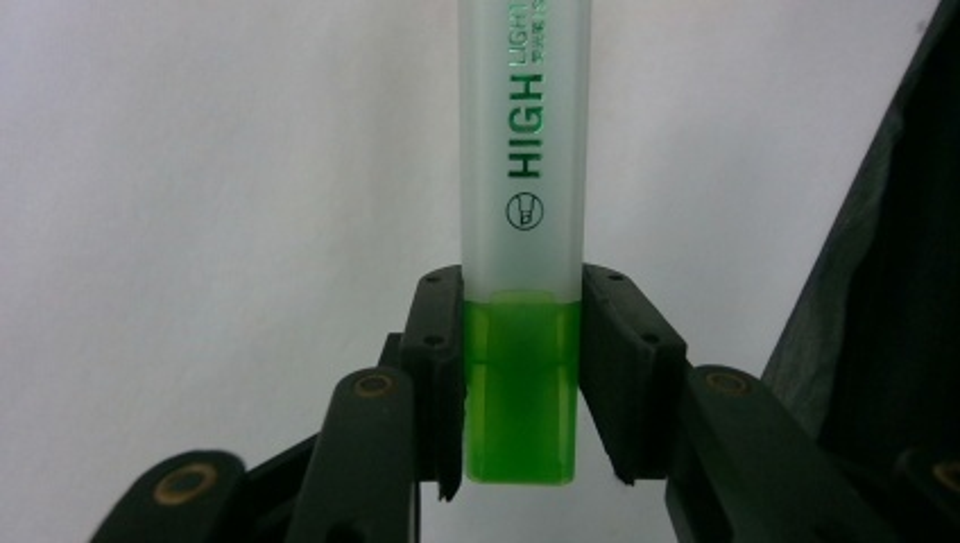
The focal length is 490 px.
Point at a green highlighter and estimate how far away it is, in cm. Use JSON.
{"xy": [524, 37], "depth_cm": 7.6}
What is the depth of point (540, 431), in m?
0.087
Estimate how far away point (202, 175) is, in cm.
14.0
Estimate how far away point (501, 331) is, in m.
0.084
